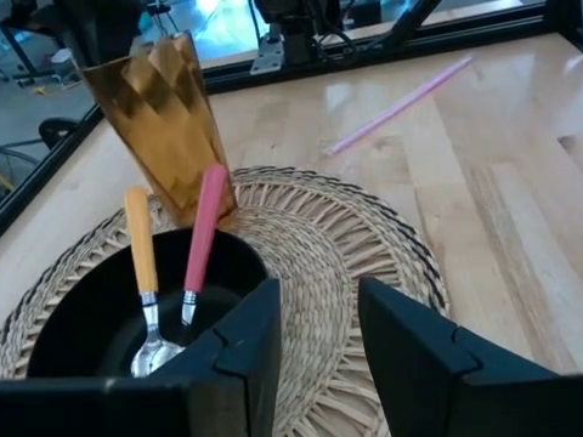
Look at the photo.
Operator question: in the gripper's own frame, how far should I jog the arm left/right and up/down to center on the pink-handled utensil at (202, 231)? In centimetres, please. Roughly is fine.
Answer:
7 centimetres left and 5 centimetres down
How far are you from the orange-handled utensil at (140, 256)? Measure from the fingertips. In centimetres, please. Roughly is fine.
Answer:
About 21 centimetres
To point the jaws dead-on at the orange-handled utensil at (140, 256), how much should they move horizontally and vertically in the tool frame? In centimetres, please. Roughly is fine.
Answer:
11 centimetres left and 7 centimetres down
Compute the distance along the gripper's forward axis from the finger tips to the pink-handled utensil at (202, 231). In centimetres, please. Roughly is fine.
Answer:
About 17 centimetres
